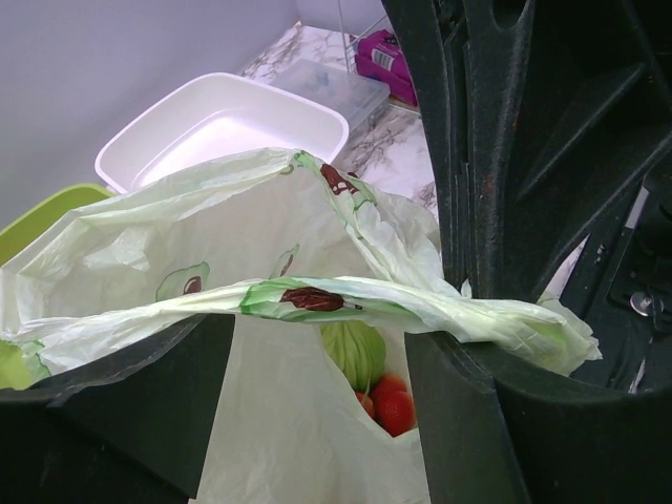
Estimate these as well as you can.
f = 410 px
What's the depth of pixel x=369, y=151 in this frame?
0.646 m

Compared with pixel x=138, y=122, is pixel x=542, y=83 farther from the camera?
no

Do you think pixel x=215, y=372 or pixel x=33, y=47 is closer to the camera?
pixel x=215, y=372

